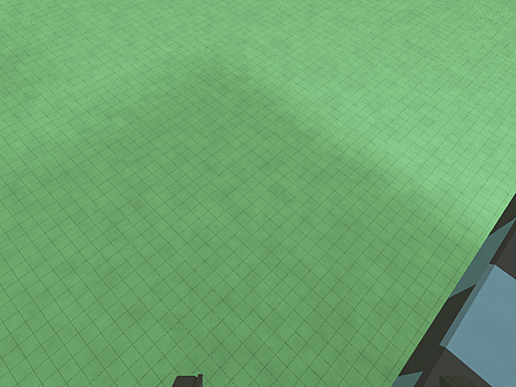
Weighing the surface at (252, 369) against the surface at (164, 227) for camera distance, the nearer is the surface at (252, 369).
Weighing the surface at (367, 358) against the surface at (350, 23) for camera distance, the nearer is the surface at (367, 358).
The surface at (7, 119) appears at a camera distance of 1208mm.
